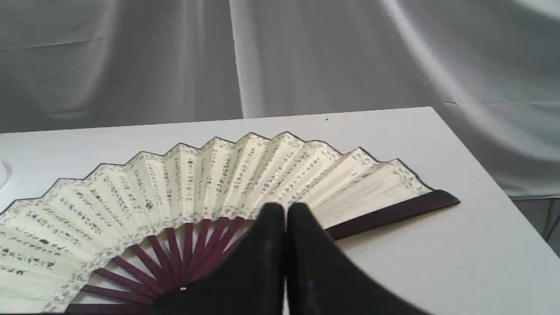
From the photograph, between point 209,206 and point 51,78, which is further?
point 51,78

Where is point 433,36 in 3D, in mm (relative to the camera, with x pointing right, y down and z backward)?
(497, -325, -1334)

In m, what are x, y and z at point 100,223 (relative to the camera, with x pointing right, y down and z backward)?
(-0.210, 0.102, -0.459)

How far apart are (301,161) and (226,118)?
972mm

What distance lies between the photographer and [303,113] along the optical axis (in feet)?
4.714

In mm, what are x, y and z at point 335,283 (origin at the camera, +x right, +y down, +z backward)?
(9, 27, -72)

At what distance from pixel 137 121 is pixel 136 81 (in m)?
0.156

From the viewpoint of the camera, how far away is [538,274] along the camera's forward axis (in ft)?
1.146

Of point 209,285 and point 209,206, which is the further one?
point 209,206

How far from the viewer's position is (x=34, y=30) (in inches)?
54.63

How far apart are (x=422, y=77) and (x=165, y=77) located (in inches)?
35.48

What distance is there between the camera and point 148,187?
52.0 cm

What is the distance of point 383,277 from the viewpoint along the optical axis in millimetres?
361

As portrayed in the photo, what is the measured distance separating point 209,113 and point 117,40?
1.314ft

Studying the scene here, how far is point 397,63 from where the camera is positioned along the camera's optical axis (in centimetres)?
136.0

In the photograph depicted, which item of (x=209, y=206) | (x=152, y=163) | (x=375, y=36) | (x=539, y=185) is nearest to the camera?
(x=209, y=206)

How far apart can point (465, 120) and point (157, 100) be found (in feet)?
3.658

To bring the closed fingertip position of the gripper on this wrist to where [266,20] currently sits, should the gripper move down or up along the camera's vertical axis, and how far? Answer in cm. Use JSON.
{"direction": "up", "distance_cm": 41.0}

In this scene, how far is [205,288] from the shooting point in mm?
70

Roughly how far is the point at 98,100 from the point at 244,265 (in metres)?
1.564

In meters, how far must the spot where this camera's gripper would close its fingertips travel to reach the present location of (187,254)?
0.298

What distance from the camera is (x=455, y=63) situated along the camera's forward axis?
1.364 m

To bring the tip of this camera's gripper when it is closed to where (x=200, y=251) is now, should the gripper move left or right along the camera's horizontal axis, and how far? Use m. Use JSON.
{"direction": "left", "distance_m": 0.082}

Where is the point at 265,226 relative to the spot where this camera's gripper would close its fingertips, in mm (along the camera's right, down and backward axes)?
(-5, -7, 23)

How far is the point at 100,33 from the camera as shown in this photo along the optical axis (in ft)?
4.540

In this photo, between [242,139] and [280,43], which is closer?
[242,139]

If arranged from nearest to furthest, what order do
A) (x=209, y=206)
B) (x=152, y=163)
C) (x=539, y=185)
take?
(x=209, y=206), (x=152, y=163), (x=539, y=185)
